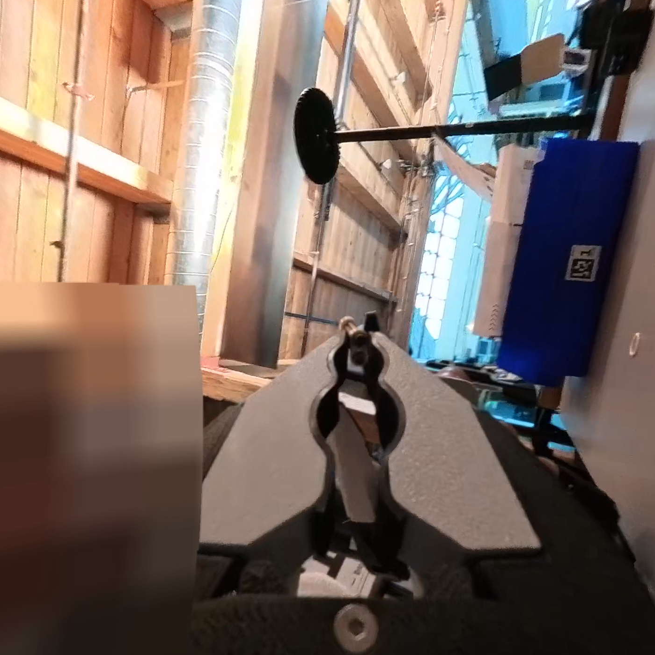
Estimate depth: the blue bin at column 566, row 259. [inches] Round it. 17 inches
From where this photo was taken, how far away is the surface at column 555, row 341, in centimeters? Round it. 44 centimeters
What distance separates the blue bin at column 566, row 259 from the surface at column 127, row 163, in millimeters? 2695 millimeters
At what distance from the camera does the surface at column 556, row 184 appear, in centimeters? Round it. 44 centimeters
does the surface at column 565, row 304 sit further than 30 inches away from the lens no
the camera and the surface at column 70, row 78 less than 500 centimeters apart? yes
